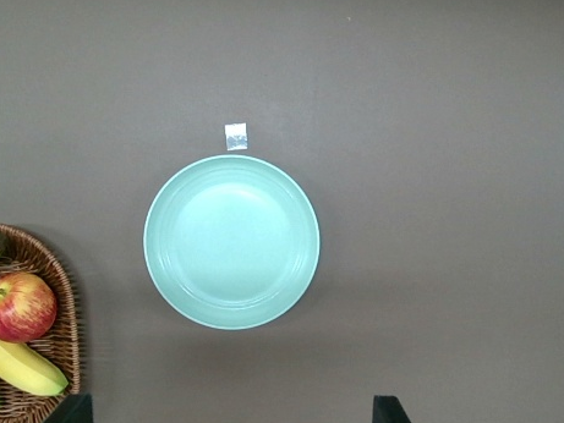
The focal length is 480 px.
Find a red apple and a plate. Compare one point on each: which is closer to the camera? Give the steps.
Red apple: pixel (17, 303), depth: about 47.4 cm
Plate: pixel (231, 234), depth: about 54.7 cm
Comparison: 47.4 < 54.7
Answer: red apple
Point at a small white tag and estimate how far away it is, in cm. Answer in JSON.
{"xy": [234, 130], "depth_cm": 53.7}
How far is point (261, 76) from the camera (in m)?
0.533
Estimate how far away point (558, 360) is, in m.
0.576
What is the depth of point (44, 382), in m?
0.508
